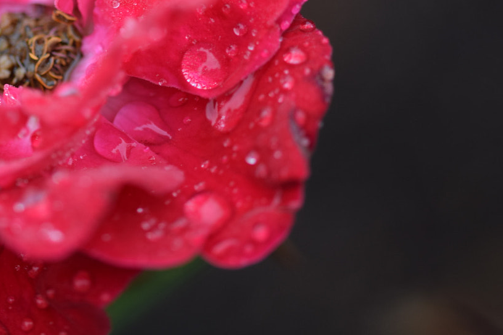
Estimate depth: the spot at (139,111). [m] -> Depth: 0.115 m.
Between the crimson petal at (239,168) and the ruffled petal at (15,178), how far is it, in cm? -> Roughly 2.3 cm.
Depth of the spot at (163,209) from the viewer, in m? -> Maybe 0.101 m.
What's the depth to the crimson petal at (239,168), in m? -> Looks like 0.101 m.
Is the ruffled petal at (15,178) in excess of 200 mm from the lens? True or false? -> false
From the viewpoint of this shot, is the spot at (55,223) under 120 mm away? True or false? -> true
